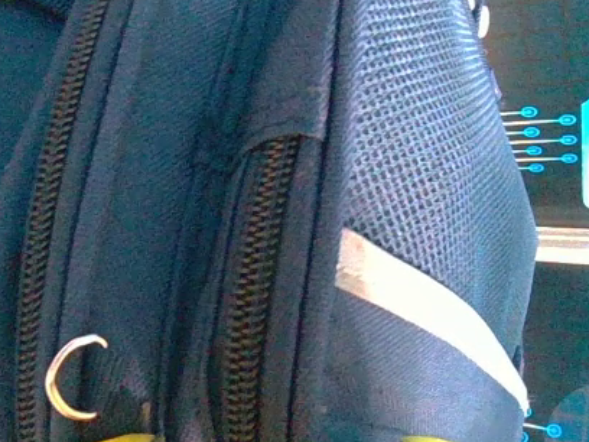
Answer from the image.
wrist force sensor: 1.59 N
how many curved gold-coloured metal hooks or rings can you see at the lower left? there's just one.
camera to the backpack located at 386,129 distance pls 0.096 meters
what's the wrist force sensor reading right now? 1.59 N
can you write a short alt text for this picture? close-up of a dark blue bag with black zippers, a mesh side pocket and a pale reflective strip.
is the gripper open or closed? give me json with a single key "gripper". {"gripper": "open"}
